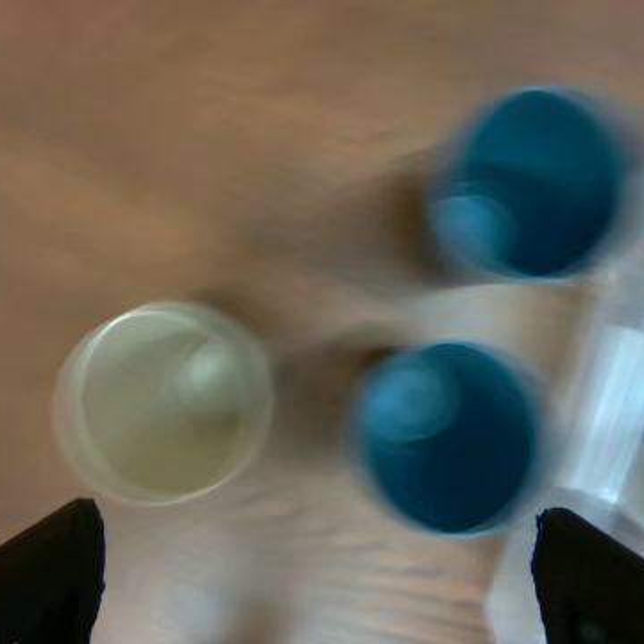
**Would a small move of the gripper to the camera's right take it farther from the light blue cup @ (526, 194)?
a: yes
b: no**
b

**If I flick the light blue cup @ (526, 194) sideways toward whichever left-or-right border of the image is farthest, does it go right or left?
a: left
b: right**
a

